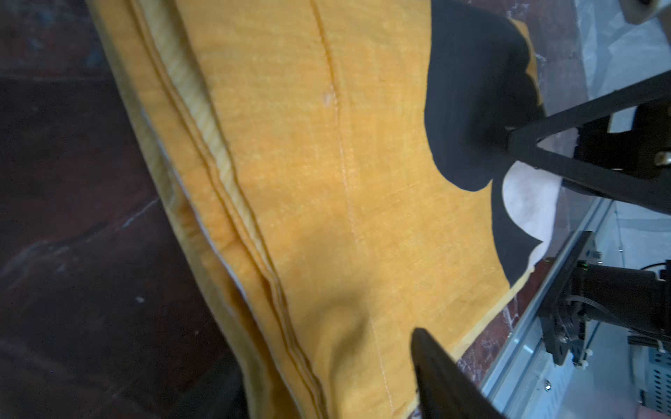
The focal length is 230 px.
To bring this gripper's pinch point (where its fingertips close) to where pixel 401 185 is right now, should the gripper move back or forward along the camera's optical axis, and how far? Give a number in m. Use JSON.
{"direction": "forward", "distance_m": 0.028}

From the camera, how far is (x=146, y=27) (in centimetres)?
6.8

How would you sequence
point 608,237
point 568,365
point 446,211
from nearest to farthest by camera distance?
point 446,211
point 568,365
point 608,237

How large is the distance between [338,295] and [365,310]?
1.9 cm

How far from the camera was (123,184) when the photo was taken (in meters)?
0.080

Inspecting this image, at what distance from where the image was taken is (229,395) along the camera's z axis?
7.2cm

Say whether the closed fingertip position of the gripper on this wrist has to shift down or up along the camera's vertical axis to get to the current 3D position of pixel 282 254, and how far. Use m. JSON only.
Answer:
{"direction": "up", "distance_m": 0.034}

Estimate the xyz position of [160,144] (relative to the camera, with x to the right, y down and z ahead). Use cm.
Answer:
(-5.5, -1.9, 7.5)

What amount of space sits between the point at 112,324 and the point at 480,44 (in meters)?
0.237

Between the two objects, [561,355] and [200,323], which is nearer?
[200,323]

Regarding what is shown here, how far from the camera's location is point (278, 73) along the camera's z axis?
0.078 metres

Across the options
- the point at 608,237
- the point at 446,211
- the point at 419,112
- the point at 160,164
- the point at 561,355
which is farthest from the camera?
the point at 608,237

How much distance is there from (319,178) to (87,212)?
0.250ft

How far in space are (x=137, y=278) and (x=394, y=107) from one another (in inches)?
4.85

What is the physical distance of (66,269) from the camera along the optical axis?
72 millimetres

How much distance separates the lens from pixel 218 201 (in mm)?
80

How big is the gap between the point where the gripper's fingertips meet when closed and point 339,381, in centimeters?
2.2

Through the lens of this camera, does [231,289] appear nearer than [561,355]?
Yes

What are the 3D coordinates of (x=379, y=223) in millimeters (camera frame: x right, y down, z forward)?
(22, 7, 115)

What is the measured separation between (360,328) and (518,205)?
0.190m

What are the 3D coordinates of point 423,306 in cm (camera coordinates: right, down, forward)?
(5.1, 5.3, 13.5)

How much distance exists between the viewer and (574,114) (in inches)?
5.21

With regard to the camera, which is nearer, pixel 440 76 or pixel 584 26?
pixel 440 76

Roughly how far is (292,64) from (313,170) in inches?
1.36

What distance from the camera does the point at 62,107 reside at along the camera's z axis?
73mm

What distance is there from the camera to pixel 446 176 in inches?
5.81

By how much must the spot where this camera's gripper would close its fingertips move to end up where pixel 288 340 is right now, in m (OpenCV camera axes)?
(-0.018, -0.003, -0.004)
